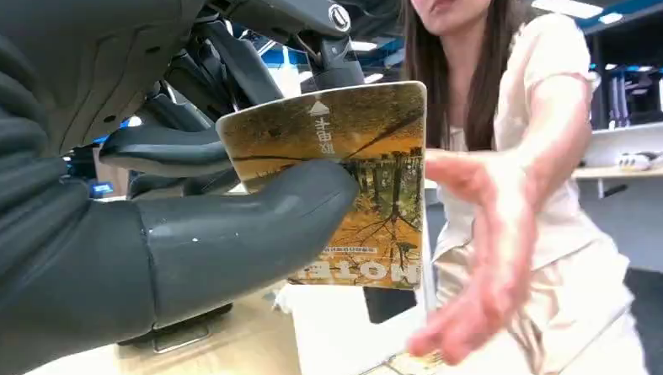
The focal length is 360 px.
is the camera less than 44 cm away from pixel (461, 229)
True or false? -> false
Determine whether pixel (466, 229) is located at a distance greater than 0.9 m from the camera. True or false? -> false
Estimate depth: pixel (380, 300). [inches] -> approx. 12.6 in
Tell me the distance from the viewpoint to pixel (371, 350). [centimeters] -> approx. 43.1 cm
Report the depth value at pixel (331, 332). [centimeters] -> approx. 41.2 cm
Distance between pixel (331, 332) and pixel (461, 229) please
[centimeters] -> approx. 40.7 cm
